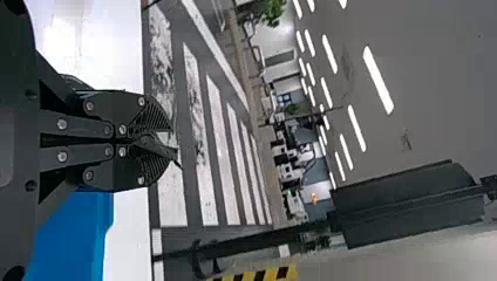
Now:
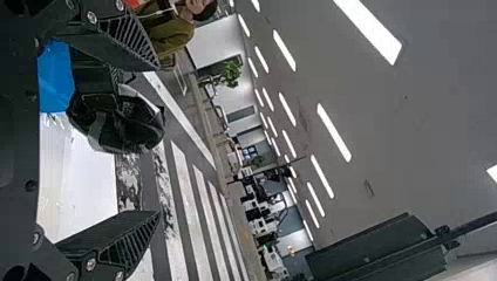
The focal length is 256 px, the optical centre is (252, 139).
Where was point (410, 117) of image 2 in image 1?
[477, 62]
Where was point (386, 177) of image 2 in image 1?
[429, 132]
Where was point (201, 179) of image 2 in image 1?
[233, 119]
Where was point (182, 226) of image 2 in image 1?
[212, 157]
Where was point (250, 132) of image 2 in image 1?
[286, 80]
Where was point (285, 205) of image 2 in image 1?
[313, 155]
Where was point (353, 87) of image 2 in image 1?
[411, 26]
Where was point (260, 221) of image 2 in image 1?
[287, 167]
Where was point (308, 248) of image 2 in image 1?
[331, 199]
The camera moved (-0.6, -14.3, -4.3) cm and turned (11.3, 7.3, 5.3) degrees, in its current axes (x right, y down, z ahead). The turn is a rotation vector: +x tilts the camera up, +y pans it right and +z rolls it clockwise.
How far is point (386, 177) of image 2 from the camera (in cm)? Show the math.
Same point in image 1: (429, 132)
Lens distortion: small
Corrected for the turn = (429, 132) rotated by (-11.3, -7.3, -5.3) degrees = (387, 168)
Disparity in y = 168 - 177 = -9 px, too small to triangulate
Depth: about 351.3 cm
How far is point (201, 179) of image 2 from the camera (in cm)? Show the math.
Same point in image 1: (233, 119)
Lens distortion: small
Corrected for the turn = (233, 119) rotated by (-11.3, -7.3, -5.3) degrees = (200, 173)
Disparity in y = 173 - 179 = -6 px, too small to triangulate
Depth: about 495.6 cm
